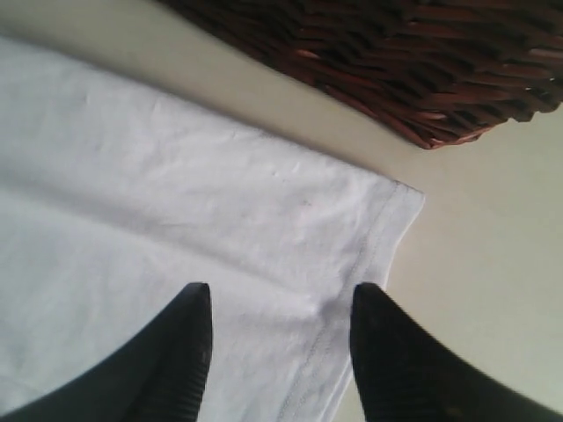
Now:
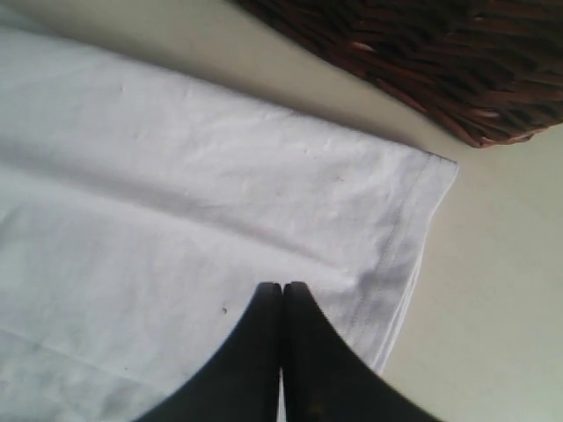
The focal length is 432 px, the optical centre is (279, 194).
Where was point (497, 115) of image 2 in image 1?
[444, 117]
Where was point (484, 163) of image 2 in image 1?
[436, 165]
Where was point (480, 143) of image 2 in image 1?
[431, 145]
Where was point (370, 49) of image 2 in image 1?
[316, 57]
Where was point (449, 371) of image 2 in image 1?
hidden
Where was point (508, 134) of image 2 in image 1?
[457, 135]
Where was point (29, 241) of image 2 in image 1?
out of view
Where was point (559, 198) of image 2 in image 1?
[511, 194]
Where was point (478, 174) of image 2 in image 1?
[431, 176]
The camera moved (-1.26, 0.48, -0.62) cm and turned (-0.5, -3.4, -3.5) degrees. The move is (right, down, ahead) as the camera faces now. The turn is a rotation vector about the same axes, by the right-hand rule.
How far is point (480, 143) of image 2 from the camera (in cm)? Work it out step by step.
In image 1: (431, 145)
Lens distortion: small
Corrected for the turn = (431, 145) rotated by (0.5, 3.4, 3.5) degrees = (464, 150)
Disparity in x = 464 - 480 = -16 px
Pixels from centre = 464 - 279 = 185 px
Depth = (focal length × move right - pixels from centre × move ahead) / disparity = (432 × (-1.26) - 185 × (-0.62)) / (-16) = (-544.32 - (-114.7)) / (-16) = -429.62 / (-16) = 26.9 cm
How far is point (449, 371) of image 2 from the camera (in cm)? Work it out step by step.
In image 1: hidden, so can't triangulate
Depth by eye ≈ 26.1 cm
